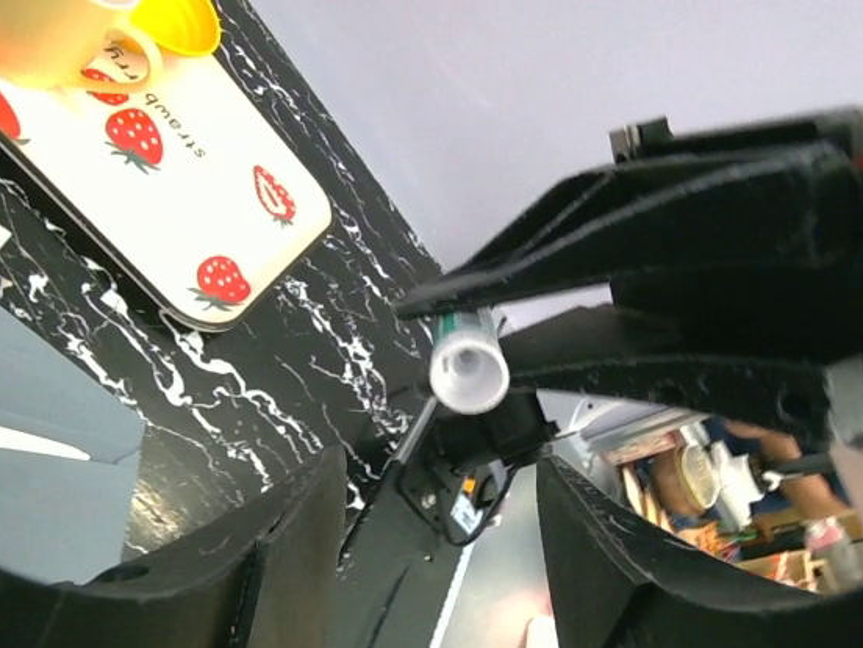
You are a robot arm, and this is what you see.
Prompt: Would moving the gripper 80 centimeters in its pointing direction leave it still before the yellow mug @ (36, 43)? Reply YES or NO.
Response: NO

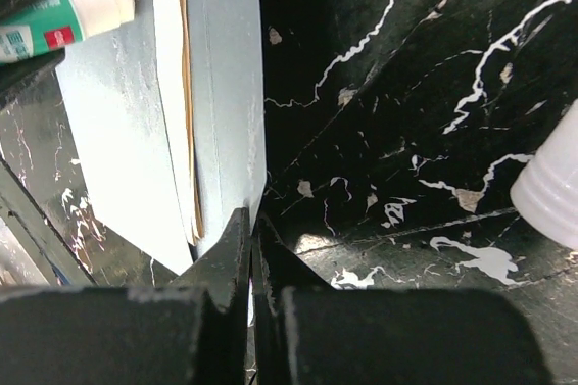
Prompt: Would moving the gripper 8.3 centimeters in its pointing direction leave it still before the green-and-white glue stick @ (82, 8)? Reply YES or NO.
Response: NO

